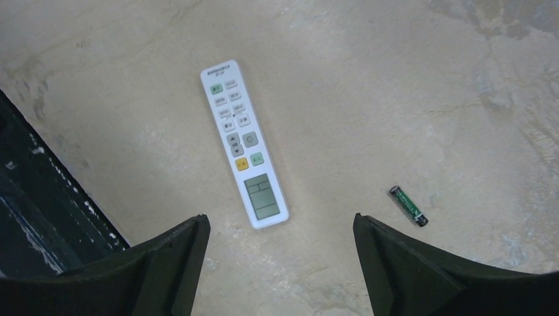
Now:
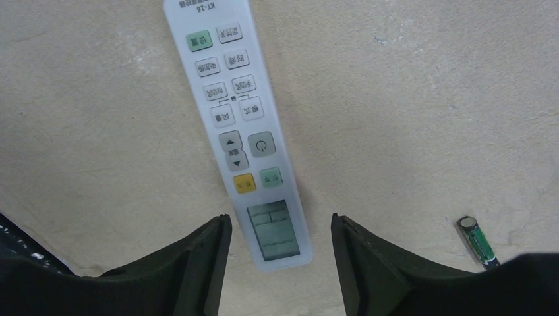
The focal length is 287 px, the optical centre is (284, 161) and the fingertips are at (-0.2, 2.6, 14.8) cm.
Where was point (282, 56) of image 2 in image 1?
[260, 97]
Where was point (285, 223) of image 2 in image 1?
[268, 191]
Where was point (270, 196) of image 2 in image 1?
[257, 172]
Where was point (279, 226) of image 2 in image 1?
[265, 193]
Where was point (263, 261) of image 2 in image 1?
[256, 220]
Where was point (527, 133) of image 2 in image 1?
[414, 126]
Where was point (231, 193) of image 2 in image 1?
[234, 171]
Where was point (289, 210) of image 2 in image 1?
[269, 181]
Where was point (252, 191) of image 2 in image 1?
[246, 169]
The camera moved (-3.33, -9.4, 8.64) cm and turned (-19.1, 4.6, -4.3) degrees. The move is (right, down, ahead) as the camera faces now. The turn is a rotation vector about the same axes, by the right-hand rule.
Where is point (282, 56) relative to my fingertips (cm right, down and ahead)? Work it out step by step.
Match in image 1: (260, 97)
Lens distortion: small
Without the rotation = (260, 97) rotated by (19.1, -4.6, 4.3) degrees = (241, -20)
Shift in y = -20 - 56 = -76 px
Pixels from centre = -20 - 161 = -181 px
Depth = (focal length * move down - pixels from centre * move ahead) / shift = (287 * (-9.4) - (-181) * 8.64) / (-76) = (-2697.8 - (-1563.84)) / (-76) = -1133.96 / (-76) = 14.9 cm
Right of the camera = (x - centre x) * depth / focal length = (282 - 284) * 14.9 / 287 = -0.1 cm
Down from the camera = (y - centre y) * depth / focal length = (56 - 161) * 14.9 / 287 = -5.5 cm
Offset = (right, down, depth) - fingertips = (-0.1, -5.5, 14.9) - (-0.2, 2.6, 14.8) = (0.1, -8.1, 0.1) cm
Between the fingers? no
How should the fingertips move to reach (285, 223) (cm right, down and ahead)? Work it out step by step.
Match in image 1: (268, 191)
Lens distortion: small
Without the rotation = (268, 191) rotated by (19.1, -4.6, 4.3) degrees = (245, 92)
Shift in y = 92 - 223 = -131 px
Pixels from centre = 92 - 161 = -69 px
Depth = (focal length * move down - pixels from centre * move ahead) / shift = (287 * (-9.4) - (-69) * 8.64) / (-131) = (-2697.8 - (-596.16)) / (-131) = -2101.64 / (-131) = 16.0 cm
Right of the camera = (x - centre x) * depth / focal length = (285 - 284) * 16.0 / 287 = 0.1 cm
Down from the camera = (y - centre y) * depth / focal length = (223 - 161) * 16.0 / 287 = 3.5 cm
Offset = (right, down, depth) - fingertips = (0.1, 3.5, 16.0) - (-0.2, 2.6, 14.8) = (0.3, 0.9, 1.2) cm
Between the fingers? maybe
